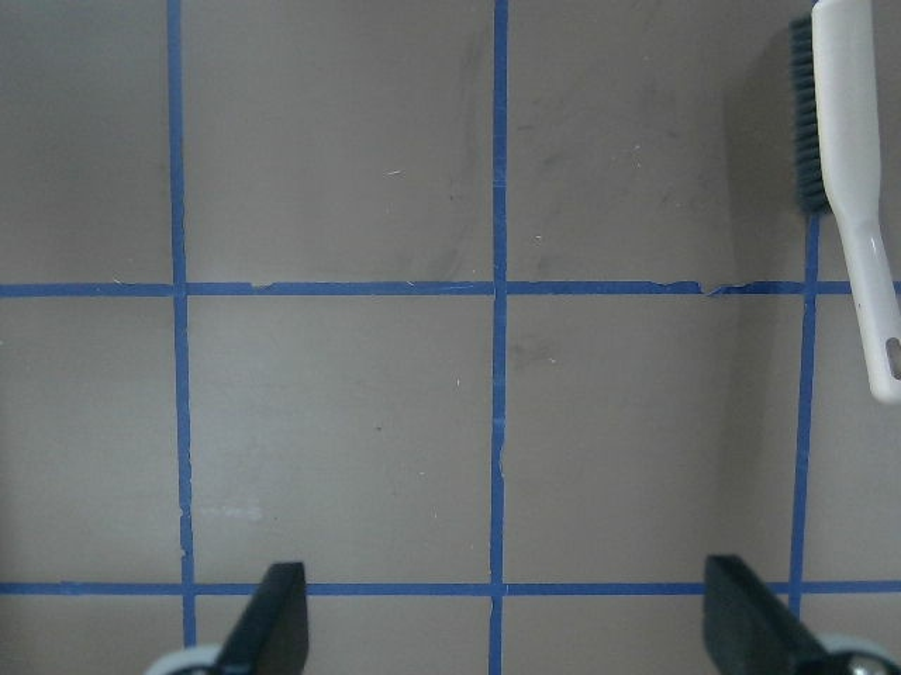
The brush handle at (862, 239): offset from the fingertips, in the hand frame?
right: 25.9 centimetres; up: 9.5 centimetres; forward: 29.0 centimetres
